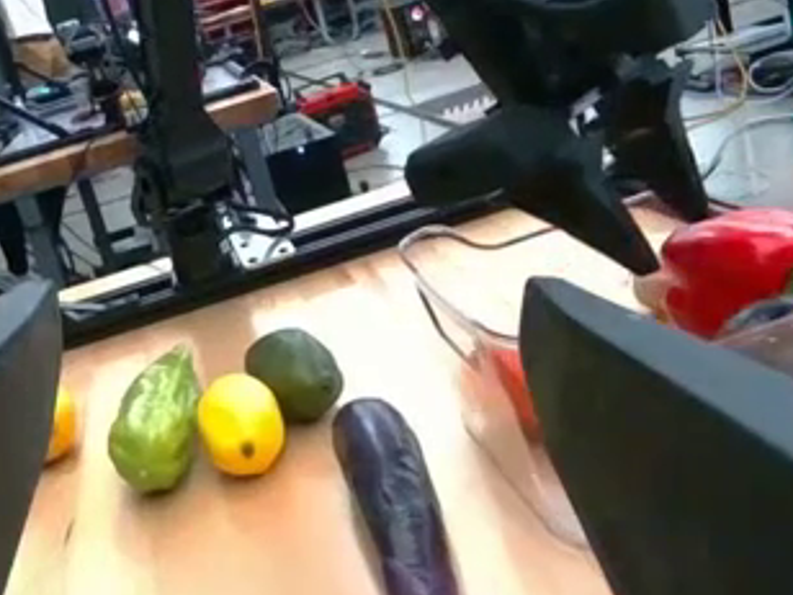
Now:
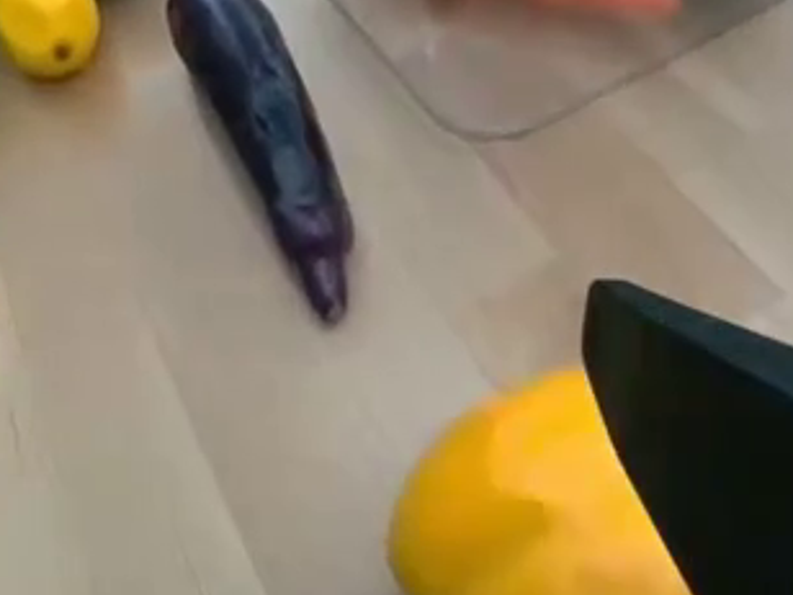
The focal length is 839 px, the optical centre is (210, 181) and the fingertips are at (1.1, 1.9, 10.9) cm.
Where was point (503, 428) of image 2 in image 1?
out of view
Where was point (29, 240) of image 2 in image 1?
[189, 591]
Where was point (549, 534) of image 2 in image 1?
out of view
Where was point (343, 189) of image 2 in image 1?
[460, 572]
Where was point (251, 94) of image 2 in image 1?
[382, 477]
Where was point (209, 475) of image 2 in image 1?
out of view
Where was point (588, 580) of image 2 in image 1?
out of view
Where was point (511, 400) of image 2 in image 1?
out of view
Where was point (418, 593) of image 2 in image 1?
out of view
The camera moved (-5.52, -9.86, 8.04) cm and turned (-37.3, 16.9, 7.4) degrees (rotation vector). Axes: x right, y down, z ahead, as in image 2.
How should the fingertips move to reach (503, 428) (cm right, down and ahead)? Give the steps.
Match in image 1: out of view, so can't triangulate
Depth by eye ~ 20.2 cm
Right of the camera = (x - centre x) * depth / focal length = (503 - 210) * 20.2 / 839 = 7.1 cm
Down from the camera = (y - centre y) * depth / focal length = (428 - 181) * 20.2 / 839 = 5.9 cm
From the fingertips = (right, down, depth) - fingertips = (7.1, 5.9, 20.2) - (1.1, 1.9, 10.9) = (6.0, 4.0, 9.3) cm
Between the fingers? no
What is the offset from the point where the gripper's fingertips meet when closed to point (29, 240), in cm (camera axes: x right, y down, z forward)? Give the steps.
Match in image 1: (189, 591)
Lens distortion: small
Without the rotation = (189, 591) rotated by (37.3, -16.9, -7.4) degrees = (-46, 32)
Shift in y = 32 - 240 = -208 px
Pixels from centre = 32 - 181 = -149 px
Depth = (focal length * move down - pixels from centre * move ahead) / shift = (839 * (-9.86) - (-149) * 8.04) / (-208) = (-8272.54 - (-1197.96)) / (-208) = -7074.58 / (-208) = 34.0 cm
Right of the camera = (x - centre x) * depth / focal length = (29 - 210) * 34.0 / 839 = -7.3 cm
Down from the camera = (y - centre y) * depth / focal length = (240 - 181) * 34.0 / 839 = 2.4 cm
From the fingertips = (right, down, depth) - fingertips = (-7.3, 2.4, 34.0) - (1.1, 1.9, 10.9) = (-8.4, 0.5, 23.1) cm
Between the fingers? no
